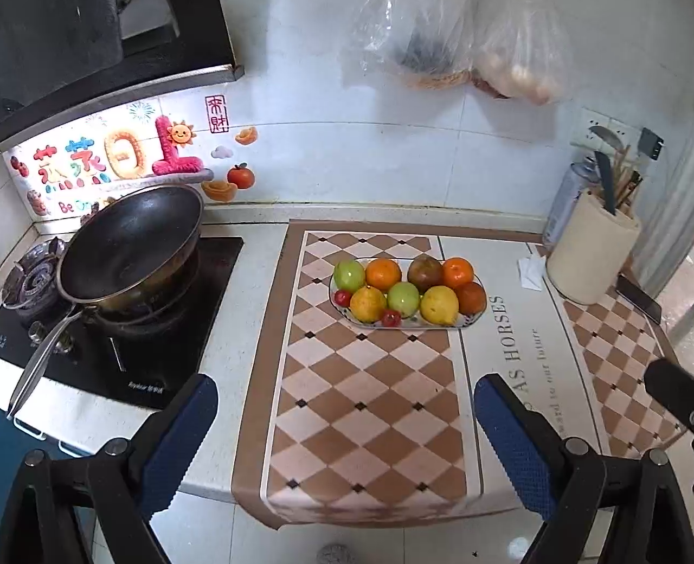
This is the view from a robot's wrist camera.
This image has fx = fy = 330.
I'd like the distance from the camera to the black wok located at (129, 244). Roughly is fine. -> 58 cm
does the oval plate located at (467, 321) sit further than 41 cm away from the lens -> yes
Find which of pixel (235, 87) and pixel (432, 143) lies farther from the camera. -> pixel (432, 143)
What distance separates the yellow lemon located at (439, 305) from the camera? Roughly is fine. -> 51 cm
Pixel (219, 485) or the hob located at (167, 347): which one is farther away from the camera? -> the hob located at (167, 347)
